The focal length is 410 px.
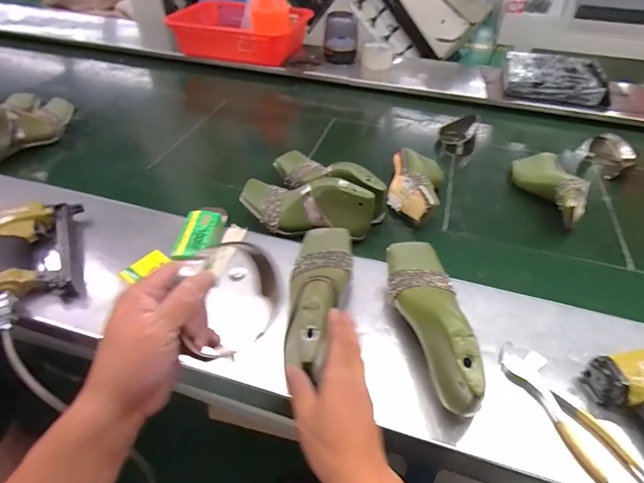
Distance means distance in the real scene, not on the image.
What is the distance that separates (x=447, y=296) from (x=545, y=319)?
15.2cm

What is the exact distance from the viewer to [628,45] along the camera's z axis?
165.4 centimetres

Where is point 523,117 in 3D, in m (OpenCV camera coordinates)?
(0.593, -0.365, 1.185)

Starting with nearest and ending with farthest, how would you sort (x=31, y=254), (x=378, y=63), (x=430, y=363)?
(x=430, y=363)
(x=31, y=254)
(x=378, y=63)

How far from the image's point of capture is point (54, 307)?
58.2cm

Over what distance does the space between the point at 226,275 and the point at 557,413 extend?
1.496 feet

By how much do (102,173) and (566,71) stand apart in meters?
1.287

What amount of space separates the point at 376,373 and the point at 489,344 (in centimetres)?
15.2

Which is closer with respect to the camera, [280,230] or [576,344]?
[576,344]

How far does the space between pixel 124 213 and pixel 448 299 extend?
58.9 cm

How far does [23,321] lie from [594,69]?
53.49 inches

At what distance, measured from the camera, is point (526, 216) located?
0.880 metres

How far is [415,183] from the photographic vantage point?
719 millimetres

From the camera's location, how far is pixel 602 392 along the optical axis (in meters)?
0.463

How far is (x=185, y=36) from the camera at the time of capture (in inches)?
49.52

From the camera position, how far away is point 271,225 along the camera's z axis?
0.702 metres

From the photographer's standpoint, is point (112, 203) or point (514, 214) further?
point (514, 214)

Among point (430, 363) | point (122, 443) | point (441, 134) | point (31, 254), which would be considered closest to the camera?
point (122, 443)

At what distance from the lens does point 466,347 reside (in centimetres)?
41.7

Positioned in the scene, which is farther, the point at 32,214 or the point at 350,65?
the point at 350,65

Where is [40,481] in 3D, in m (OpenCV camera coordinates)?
(-0.197, 0.168, 0.293)

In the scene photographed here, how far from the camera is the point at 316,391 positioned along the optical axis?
1.246ft

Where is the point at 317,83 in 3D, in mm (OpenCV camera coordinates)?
(-11, -459, 1186)
